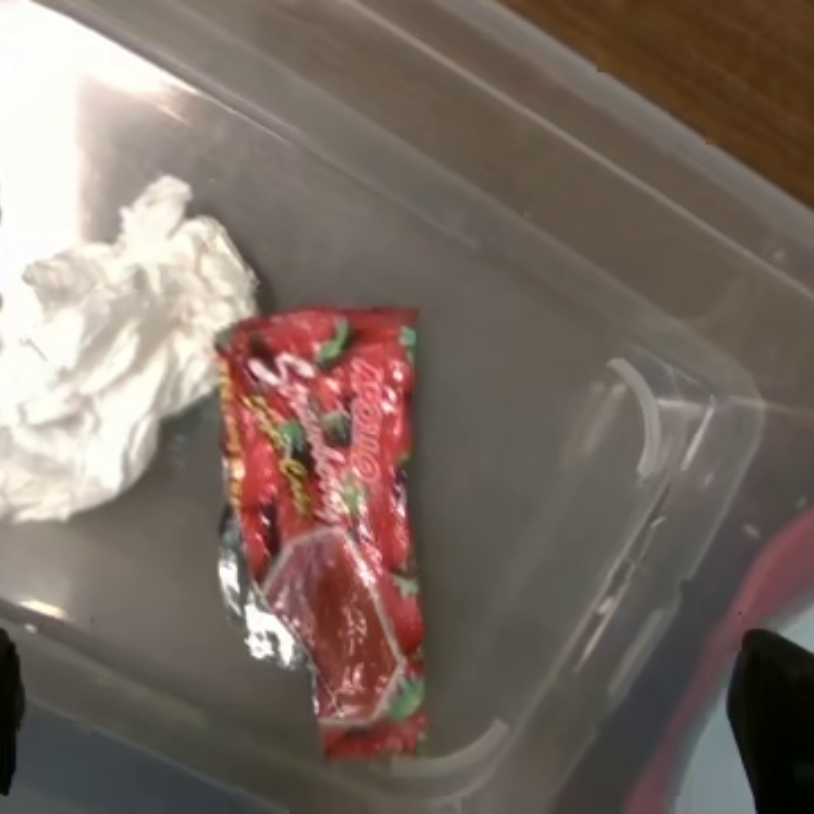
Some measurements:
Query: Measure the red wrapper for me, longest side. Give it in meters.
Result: Approximately 0.129 m
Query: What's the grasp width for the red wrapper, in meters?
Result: Approximately 0.047 m
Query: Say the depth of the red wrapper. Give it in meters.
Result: Approximately 0.200 m
